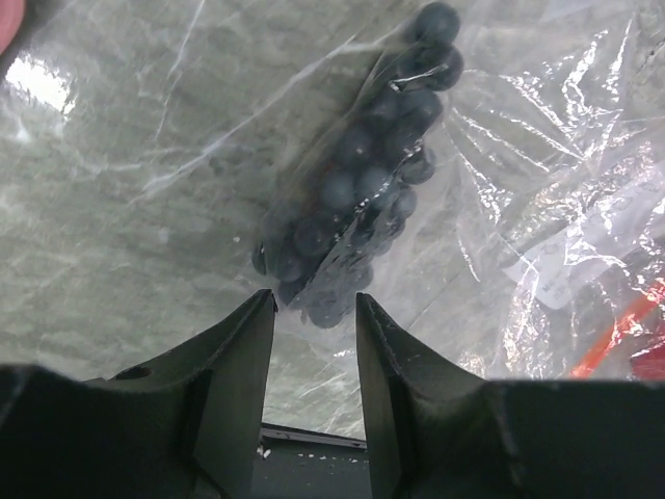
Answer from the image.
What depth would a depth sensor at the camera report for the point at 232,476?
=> Looks like 90 mm.
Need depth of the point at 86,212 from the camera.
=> Its depth is about 171 mm.
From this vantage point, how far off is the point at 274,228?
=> Somewhere near 202 mm.
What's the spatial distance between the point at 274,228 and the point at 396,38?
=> Looks like 103 mm.
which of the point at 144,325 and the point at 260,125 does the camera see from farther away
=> The point at 144,325 is deeper.
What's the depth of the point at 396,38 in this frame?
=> Estimated at 180 mm.
